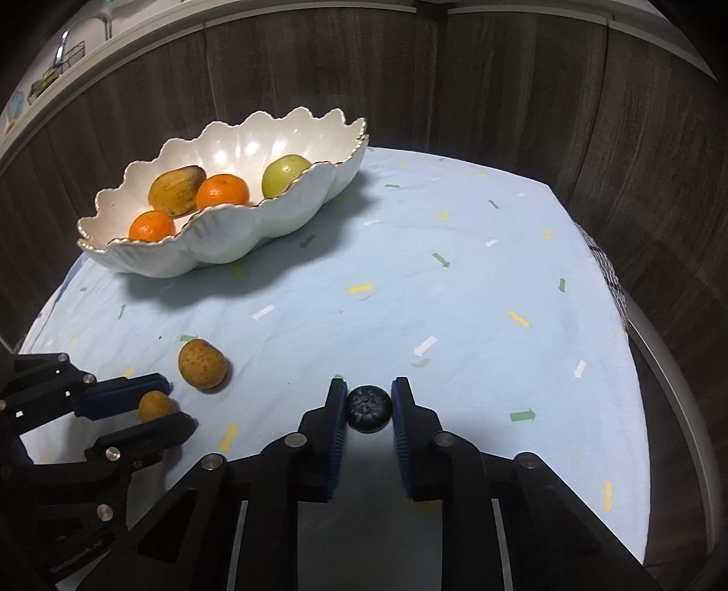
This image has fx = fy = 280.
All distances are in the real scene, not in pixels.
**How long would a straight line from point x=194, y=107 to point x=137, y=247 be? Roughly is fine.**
approximately 0.44 meters

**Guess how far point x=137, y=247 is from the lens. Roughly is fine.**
approximately 0.11 meters

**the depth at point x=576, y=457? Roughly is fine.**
approximately 0.09 meters

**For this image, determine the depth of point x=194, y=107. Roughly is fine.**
approximately 0.33 meters

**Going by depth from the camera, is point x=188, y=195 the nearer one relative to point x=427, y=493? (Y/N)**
N

